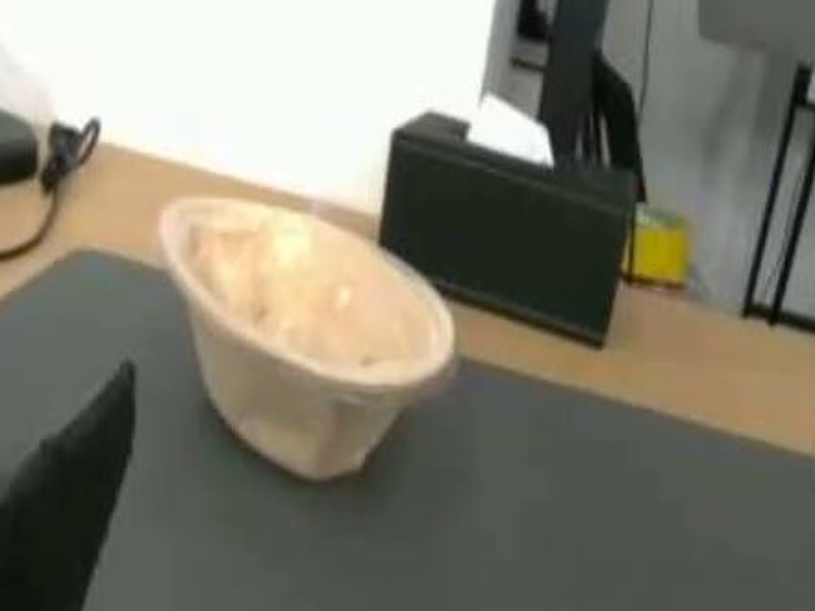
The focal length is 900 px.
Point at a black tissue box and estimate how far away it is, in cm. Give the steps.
Location: (512, 236)
Endpoints: (386, 189), (623, 262)
Span in the image = sqrt((623 - 386)^2 + (262 - 189)^2) = 248 px
Physical span ≈ 19.5 cm
Depth = focal length * physical span / span in the image = 900 * 19.5 / 248 = 70.8 cm
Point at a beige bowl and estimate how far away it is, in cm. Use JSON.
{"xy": [375, 324], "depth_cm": 53.1}
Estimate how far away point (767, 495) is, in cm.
57.1
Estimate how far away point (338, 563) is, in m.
0.42
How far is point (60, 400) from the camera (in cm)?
48.6
